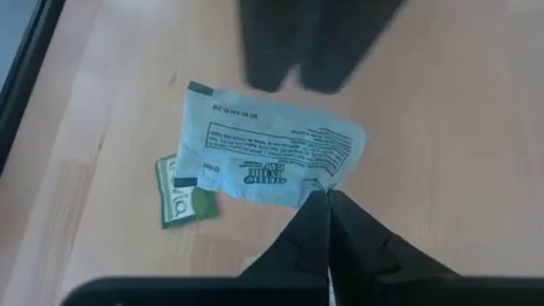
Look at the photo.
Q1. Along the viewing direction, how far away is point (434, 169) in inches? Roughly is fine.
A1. 8in

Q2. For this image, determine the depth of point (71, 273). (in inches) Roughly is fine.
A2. 9in

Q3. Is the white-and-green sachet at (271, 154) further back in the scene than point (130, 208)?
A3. no

